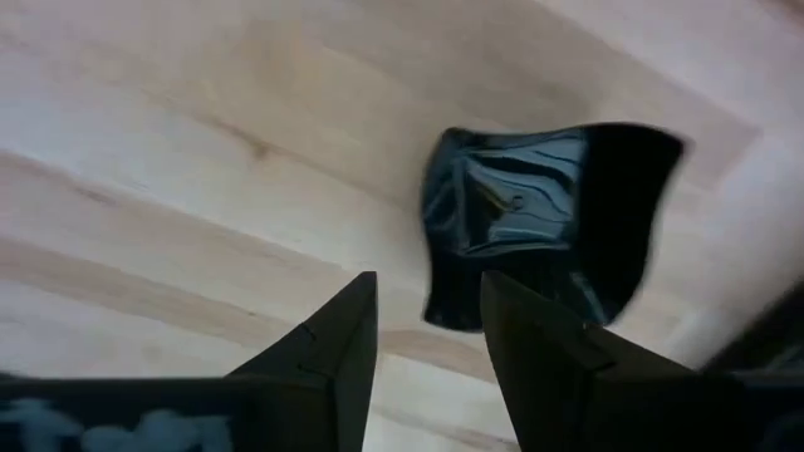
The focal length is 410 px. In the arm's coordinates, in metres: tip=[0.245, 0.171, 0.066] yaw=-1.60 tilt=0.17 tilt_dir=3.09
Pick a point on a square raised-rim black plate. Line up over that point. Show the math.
Square raised-rim black plate: pixel (540, 215)
Where the gripper would land: (425, 180)
Error right in the image ≈ 0.047 m
Error up in the image ≈ -0.011 m
Image right, in the arm's axes = (cos(yaw), sin(yaw)) = (cos(-1.60), sin(-1.60)) = (-0.029, -1.000)
Image up, in the arm's axes = (-sin(yaw), cos(yaw)) = (1.000, -0.029)
Move = error right * image right + error up * image up = 0.047 * (-0.029, -1.000) + (-0.011) * (1.000, -0.029) = (-0.012, -0.047) m
Goal = tip + move = (0.245, 0.171) + (-0.012, -0.047) = (0.233, 0.124) m
Length of the move = sqrt((-0.012)^2 + (-0.047)^2) = 0.049 m
Already lined up (within 0.02 m)? 0.049 >= 0.02, so no
